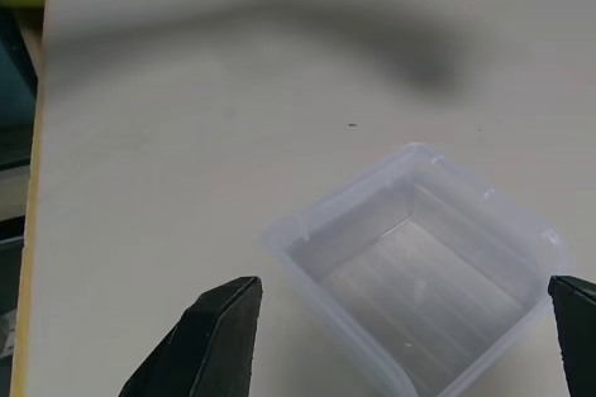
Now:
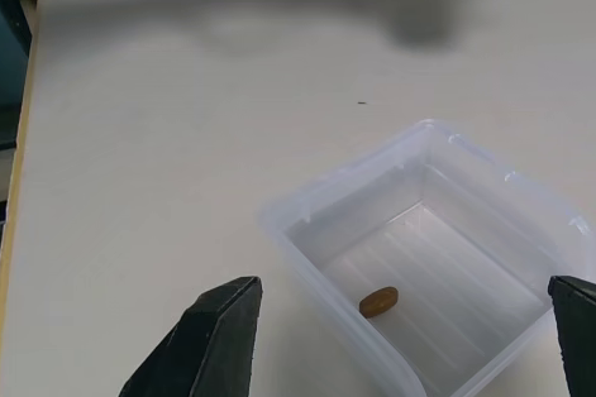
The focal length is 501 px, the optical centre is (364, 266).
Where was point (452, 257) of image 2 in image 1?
[439, 268]
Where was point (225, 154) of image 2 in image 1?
[227, 177]
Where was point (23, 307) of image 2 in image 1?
[45, 324]
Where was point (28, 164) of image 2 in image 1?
[43, 192]
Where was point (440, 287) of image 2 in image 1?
[429, 296]
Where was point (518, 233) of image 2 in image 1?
[499, 244]
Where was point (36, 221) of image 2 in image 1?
[53, 245]
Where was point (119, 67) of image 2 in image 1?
[124, 97]
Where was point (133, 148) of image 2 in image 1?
[140, 174]
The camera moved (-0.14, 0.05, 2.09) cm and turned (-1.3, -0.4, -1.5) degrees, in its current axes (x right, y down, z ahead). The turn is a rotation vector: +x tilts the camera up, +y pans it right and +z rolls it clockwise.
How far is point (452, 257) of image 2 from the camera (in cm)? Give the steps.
Same point in image 1: (439, 268)
Lens distortion: small
Without the rotation = (439, 268) rotated by (1.3, 0.4, 1.5) degrees = (443, 259)
Shift in x = 443 − 452 = -9 px, too small to triangulate
Depth by eye ≈ 24.9 cm
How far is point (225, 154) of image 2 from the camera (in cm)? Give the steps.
Same point in image 1: (227, 177)
Lens distortion: small
Without the rotation = (227, 177) rotated by (1.3, 0.4, 1.5) degrees = (233, 162)
Shift in x = 233 − 225 = 8 px, too small to triangulate
Depth by eye ≈ 29.4 cm
